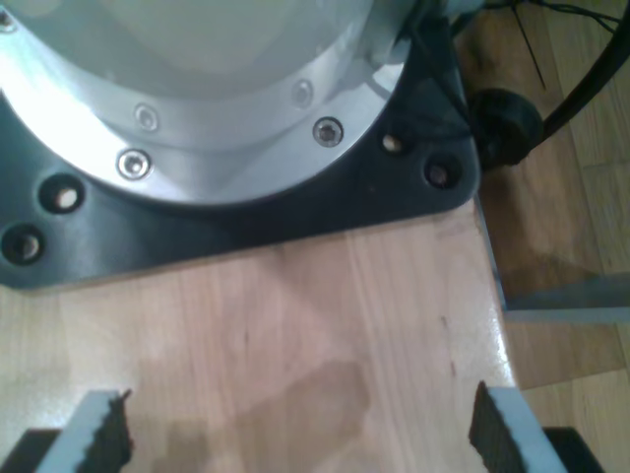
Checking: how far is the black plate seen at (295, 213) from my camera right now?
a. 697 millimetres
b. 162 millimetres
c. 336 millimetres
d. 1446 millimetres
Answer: b.
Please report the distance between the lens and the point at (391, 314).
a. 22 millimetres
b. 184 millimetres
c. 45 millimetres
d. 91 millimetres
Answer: b.
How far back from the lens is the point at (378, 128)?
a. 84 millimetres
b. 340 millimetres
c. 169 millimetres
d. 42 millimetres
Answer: c.
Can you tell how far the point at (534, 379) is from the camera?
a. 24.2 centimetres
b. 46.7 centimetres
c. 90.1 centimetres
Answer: c.
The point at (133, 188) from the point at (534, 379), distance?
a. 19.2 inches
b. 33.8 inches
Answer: b.
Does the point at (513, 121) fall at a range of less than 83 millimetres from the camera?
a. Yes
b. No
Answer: b.
